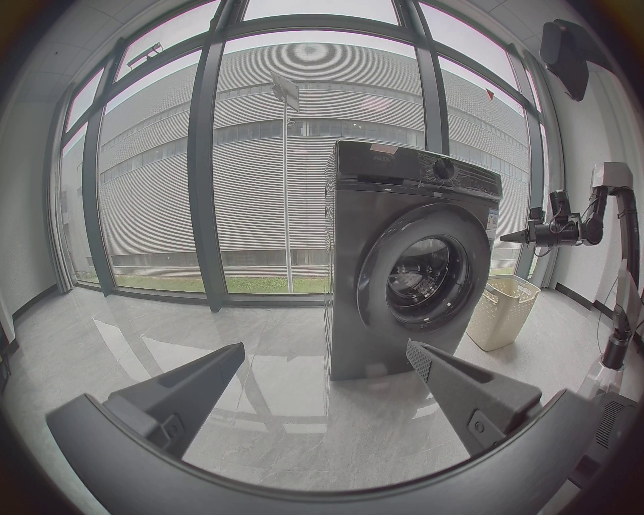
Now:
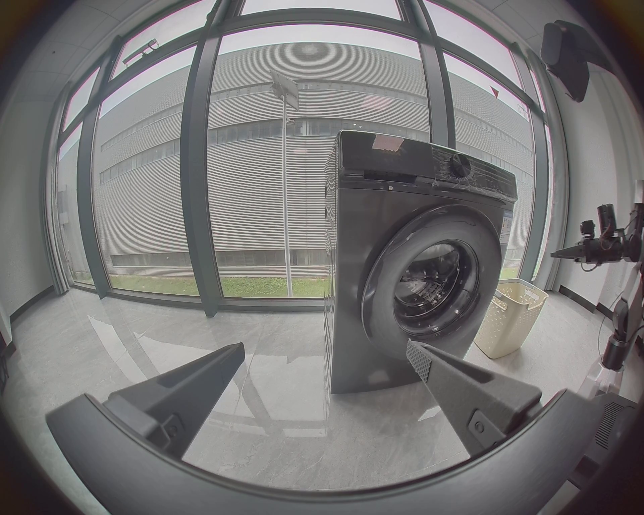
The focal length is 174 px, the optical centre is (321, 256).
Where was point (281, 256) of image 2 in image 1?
[282, 256]
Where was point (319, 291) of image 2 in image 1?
[319, 289]
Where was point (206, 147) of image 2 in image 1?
[211, 148]
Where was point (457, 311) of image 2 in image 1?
[449, 303]
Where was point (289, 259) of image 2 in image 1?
[289, 259]
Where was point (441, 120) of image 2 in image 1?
[436, 121]
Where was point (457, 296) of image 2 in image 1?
[449, 289]
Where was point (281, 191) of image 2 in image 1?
[282, 191]
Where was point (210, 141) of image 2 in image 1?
[213, 142]
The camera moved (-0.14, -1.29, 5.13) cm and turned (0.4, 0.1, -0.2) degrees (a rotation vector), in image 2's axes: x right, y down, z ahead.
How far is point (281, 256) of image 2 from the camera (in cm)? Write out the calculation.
Same point in image 1: (282, 256)
Lens distortion: small
Without the rotation = (282, 256) rotated by (-0.4, -0.1, 0.2) degrees = (282, 257)
Parallax in x = 282 - 281 = 1 px, too small to triangulate
Depth by eye ≈ 105.6 cm
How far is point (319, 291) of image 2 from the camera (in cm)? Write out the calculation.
Same point in image 1: (319, 289)
Lens distortion: small
Without the rotation = (319, 289) rotated by (-0.4, -0.1, 0.2) degrees = (319, 290)
Parallax in y = 290 - 291 = -1 px, too small to triangulate
Depth by eye ≈ 113.9 cm
